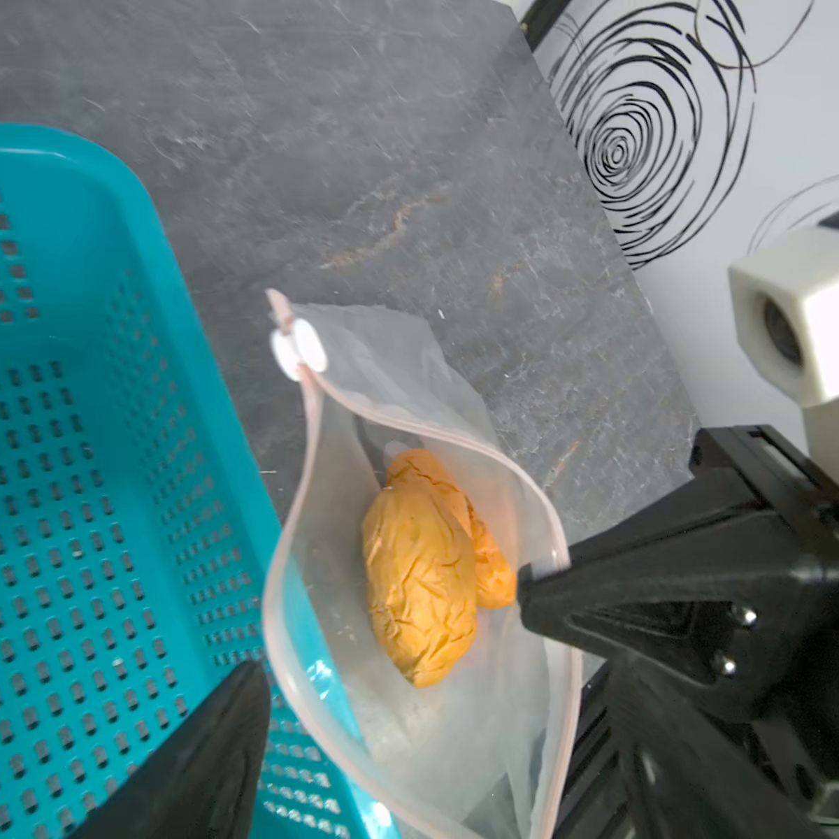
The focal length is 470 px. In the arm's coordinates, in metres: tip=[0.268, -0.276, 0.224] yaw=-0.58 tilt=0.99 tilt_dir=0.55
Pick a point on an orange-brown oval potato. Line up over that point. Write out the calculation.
Orange-brown oval potato: at (414, 540)
Where the gripper would land: (226, 649)
Offset right in the picture: about 0.055 m
Offset up in the picture: about 0.046 m
Picture right, in the arm's axes = (cos(yaw), sin(yaw)) = (cos(-0.58), sin(-0.58)) = (0.836, -0.548)
Picture up, in the arm's axes = (-sin(yaw), cos(yaw)) = (0.548, 0.836)
Move = offset right * picture right + offset up * picture up = 0.055 * (0.836, -0.548) + 0.046 * (0.548, 0.836) = (0.071, 0.008) m
Target = tip + move = (0.268, -0.276) + (0.071, 0.008) = (0.339, -0.268) m
Distance to move = sqrt(0.071^2 + 0.008^2) = 0.071 m
Lined up before the move (within 0.02 m)? 0.071 >= 0.02, so no
